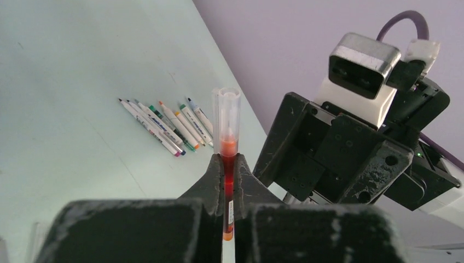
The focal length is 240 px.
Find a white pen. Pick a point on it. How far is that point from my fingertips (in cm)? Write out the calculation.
Where the fingertips would meet: at (229, 160), depth: about 14.9 cm
White pen: at (154, 131), depth: about 39.3 cm
Forward = object depth - fingertip depth = 39.3 - 14.9 = 24.4 cm
Right of the fingertips: about -13.1 cm
Down from the fingertips: about -1.8 cm
Straight-line distance = sqrt(forward^2 + right^2 + down^2) = sqrt(24.4^2 + (-13.1)^2 + (-1.8)^2) = 27.8 cm
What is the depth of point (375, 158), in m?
0.173
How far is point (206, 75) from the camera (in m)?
0.586
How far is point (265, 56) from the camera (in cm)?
68.5
